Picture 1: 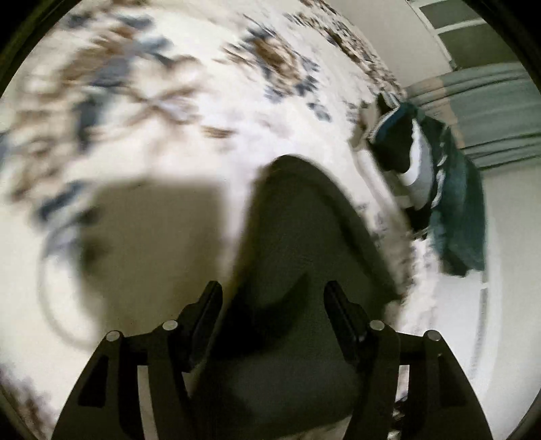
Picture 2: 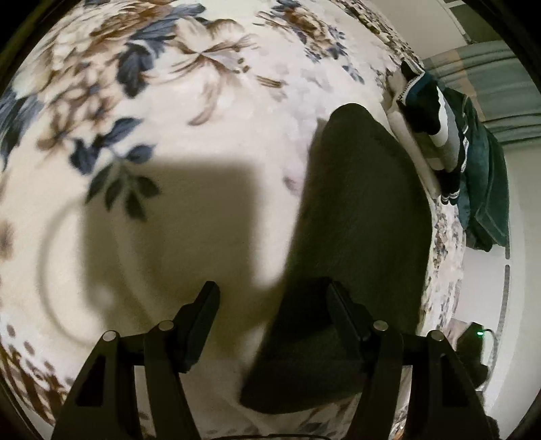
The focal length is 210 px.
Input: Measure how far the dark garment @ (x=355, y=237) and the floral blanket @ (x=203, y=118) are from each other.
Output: 13.9 cm
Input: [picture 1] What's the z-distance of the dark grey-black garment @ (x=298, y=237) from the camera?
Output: 20.0 cm
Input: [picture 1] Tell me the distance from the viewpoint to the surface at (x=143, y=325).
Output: 11.6 cm
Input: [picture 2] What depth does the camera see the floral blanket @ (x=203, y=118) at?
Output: 12.6 cm
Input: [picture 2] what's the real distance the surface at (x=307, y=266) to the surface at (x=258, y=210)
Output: 5.2 cm
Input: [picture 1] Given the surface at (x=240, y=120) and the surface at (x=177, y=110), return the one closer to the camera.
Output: The surface at (x=177, y=110)
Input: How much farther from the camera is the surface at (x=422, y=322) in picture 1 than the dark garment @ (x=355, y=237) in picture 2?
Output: 48.4 cm
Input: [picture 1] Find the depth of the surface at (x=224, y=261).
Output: 16.5 cm
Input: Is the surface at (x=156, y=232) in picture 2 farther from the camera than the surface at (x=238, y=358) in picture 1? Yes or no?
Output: No
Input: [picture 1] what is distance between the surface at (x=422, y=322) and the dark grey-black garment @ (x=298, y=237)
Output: 81.3 cm
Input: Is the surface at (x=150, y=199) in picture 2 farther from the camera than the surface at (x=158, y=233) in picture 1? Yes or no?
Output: No
